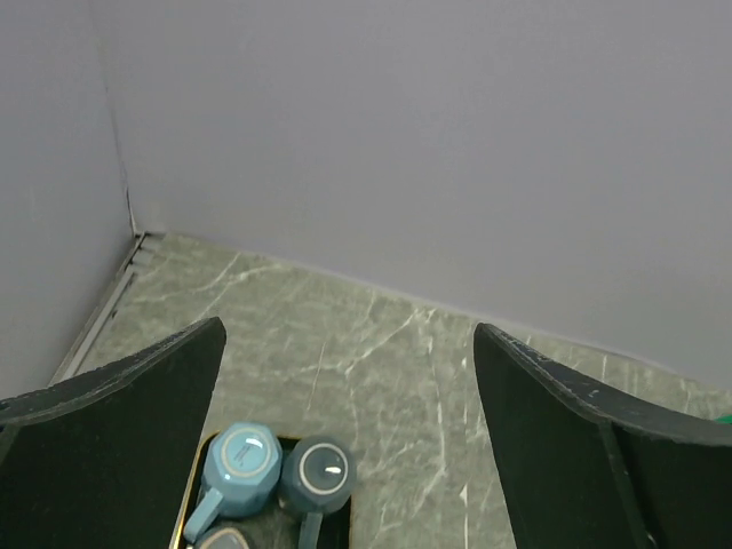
If this photo were placed immediately to the left of another photo, would the mug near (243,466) be closer to the join than to this photo's outer edge?

No.

Would shifting the gripper to the left, as the camera sees it, shrink its sideways misalignment with the mug?

Yes.

